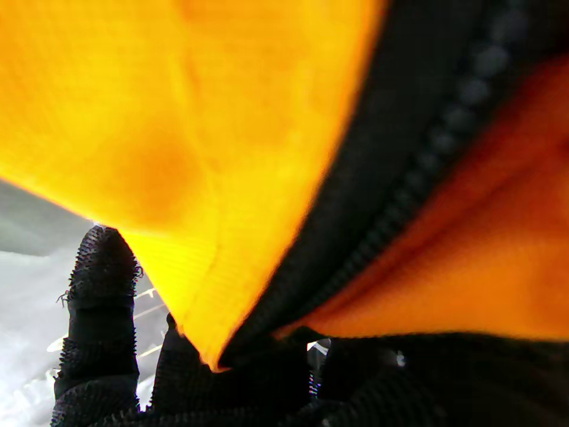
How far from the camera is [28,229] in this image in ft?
1.469

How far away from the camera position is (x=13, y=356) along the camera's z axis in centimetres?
46.9

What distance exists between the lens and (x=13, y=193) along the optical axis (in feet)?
1.413

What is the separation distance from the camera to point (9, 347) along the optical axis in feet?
1.516

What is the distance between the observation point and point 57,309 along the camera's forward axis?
0.503 m

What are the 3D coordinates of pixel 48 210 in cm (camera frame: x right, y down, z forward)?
(-36.1, -0.5, 46.4)

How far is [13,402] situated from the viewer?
1.581ft

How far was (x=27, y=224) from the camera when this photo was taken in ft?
1.463

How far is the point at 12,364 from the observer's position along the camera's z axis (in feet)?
1.543

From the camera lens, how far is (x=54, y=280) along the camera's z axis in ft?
1.600
